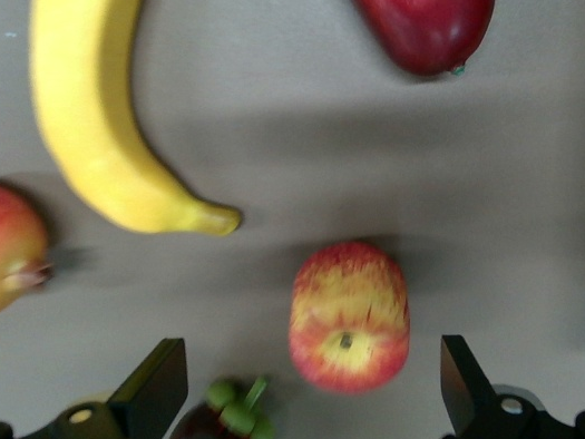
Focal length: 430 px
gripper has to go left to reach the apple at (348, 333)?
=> No.
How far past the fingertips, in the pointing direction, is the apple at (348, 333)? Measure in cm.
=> About 4.6 cm.
